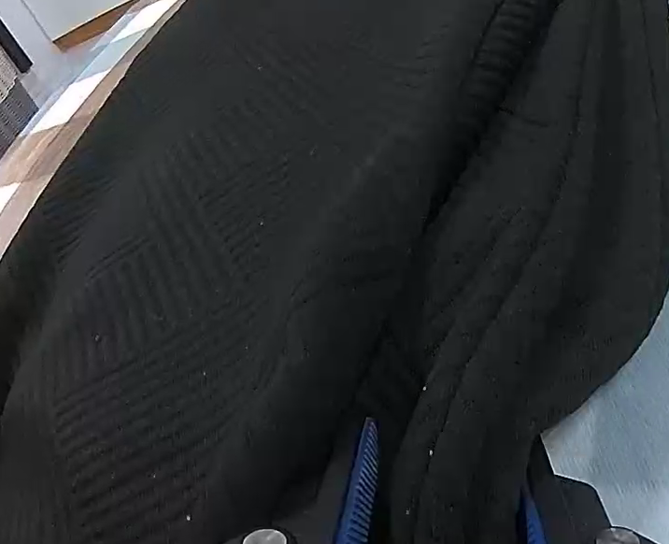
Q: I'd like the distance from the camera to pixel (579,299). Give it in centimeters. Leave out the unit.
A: 11.3
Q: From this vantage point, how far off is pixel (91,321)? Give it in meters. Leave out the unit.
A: 0.173
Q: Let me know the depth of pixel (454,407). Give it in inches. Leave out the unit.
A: 3.9
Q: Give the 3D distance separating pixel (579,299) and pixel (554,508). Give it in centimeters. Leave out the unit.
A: 4.9
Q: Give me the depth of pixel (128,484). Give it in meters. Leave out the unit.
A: 0.132
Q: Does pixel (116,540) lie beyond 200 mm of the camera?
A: no
